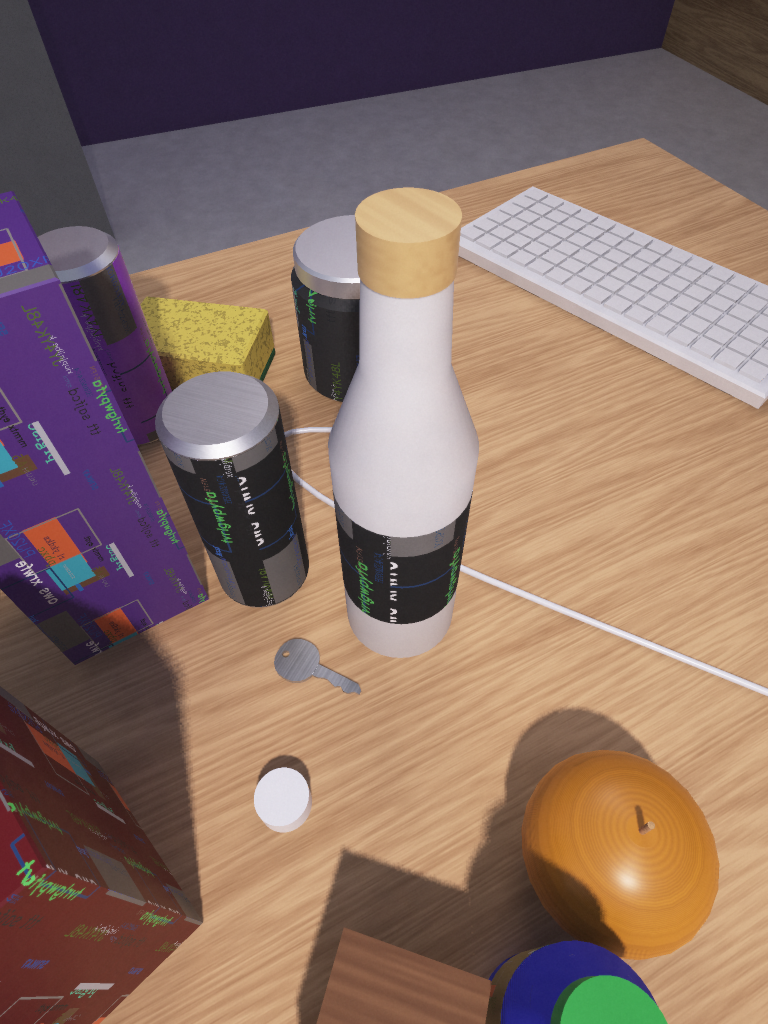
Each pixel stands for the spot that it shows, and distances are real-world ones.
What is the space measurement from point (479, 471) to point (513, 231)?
0.901 ft

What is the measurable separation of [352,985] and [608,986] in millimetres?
90

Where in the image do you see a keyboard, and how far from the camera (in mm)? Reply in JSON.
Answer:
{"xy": [630, 288], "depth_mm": 517}

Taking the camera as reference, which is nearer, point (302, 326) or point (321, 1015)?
point (321, 1015)

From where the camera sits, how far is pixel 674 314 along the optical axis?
19.54 inches

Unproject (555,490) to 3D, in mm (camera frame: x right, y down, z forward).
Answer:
(112, -14, 413)

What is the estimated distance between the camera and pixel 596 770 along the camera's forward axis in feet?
0.82

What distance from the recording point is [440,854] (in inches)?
11.31

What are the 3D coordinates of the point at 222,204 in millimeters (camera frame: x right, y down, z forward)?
(-583, -1111, 2291)

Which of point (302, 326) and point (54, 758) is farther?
point (302, 326)

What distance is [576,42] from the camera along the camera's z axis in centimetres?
300.8

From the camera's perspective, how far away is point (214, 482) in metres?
0.27

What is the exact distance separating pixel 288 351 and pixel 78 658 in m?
0.28

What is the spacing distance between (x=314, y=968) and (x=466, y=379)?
372 mm

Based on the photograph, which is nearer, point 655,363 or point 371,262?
point 371,262

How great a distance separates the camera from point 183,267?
0.57 meters

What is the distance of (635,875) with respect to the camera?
0.22 metres

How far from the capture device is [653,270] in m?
0.53
